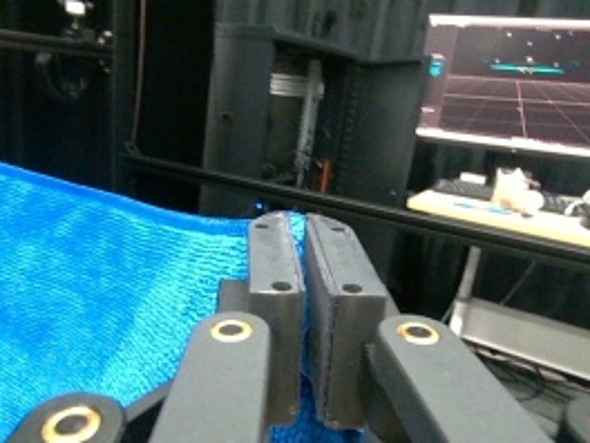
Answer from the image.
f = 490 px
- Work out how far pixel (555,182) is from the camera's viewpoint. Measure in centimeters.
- 176.7 cm.
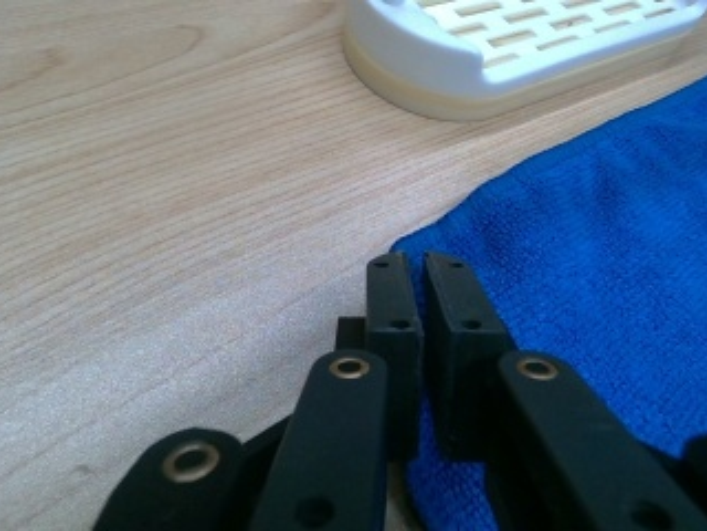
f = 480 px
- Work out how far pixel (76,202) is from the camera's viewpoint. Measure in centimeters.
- 11.7 cm.
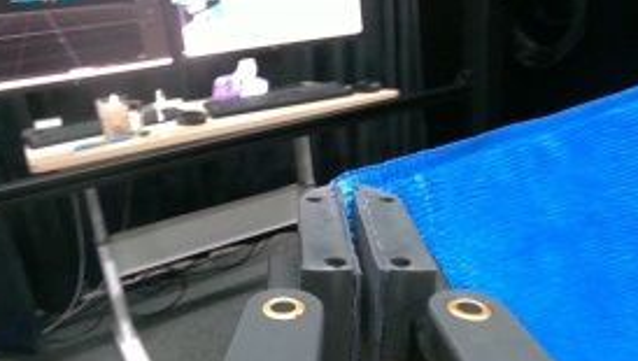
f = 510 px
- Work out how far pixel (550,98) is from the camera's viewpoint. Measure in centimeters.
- 146.9 cm.
